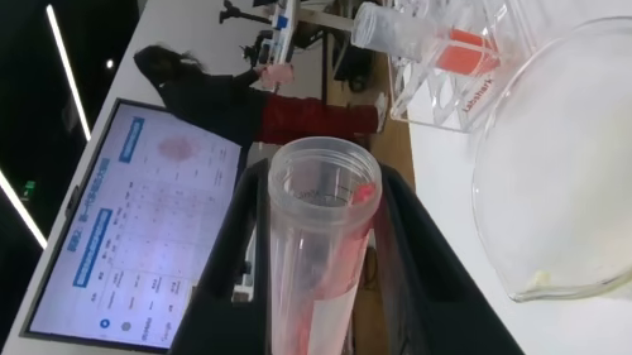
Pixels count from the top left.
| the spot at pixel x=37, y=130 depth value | 465.4 cm |
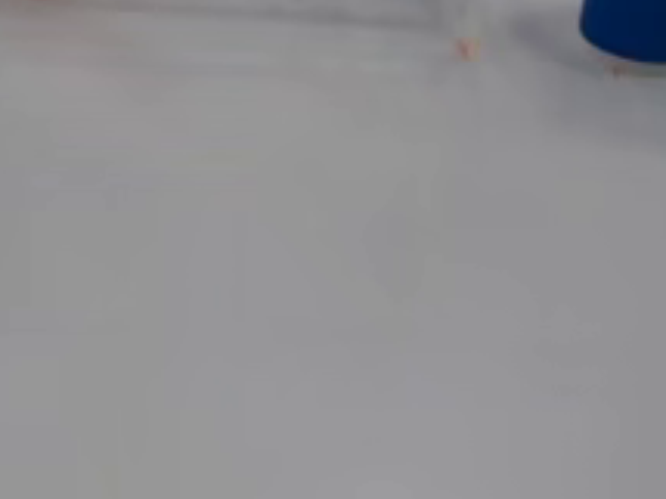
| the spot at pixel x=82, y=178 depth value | 39.8 cm |
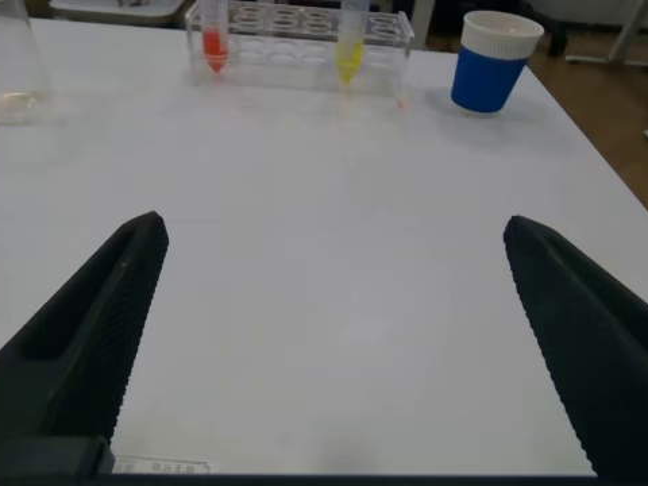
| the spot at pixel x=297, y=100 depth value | 49.1 cm |
